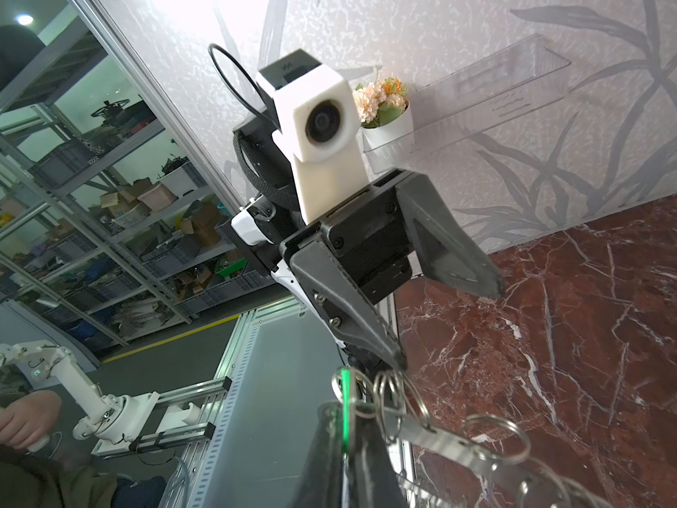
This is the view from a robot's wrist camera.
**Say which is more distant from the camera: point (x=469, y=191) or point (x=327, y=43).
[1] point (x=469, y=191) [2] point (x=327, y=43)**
1

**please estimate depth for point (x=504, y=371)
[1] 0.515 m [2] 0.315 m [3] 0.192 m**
1

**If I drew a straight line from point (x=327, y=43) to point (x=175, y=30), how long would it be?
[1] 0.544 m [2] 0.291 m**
2

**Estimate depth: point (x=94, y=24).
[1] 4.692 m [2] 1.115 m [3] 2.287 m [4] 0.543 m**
4

